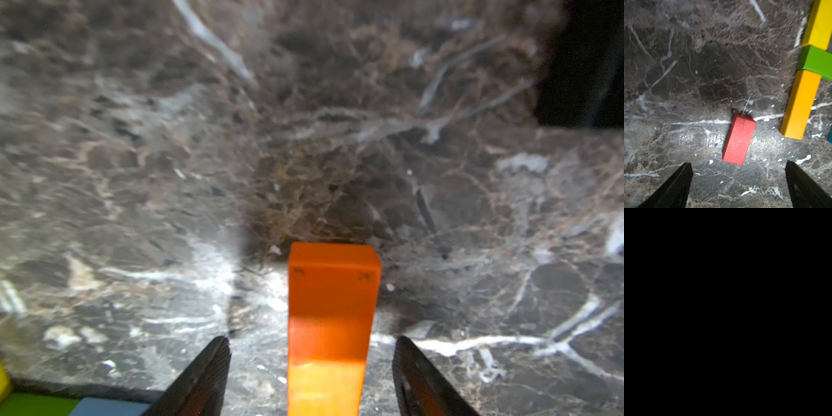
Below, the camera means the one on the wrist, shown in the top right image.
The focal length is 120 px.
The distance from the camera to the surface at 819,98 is 17.2 cm.
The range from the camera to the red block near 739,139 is 15.6 cm.
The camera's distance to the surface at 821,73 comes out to 14.9 cm.
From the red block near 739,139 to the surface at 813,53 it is 14.5 cm.
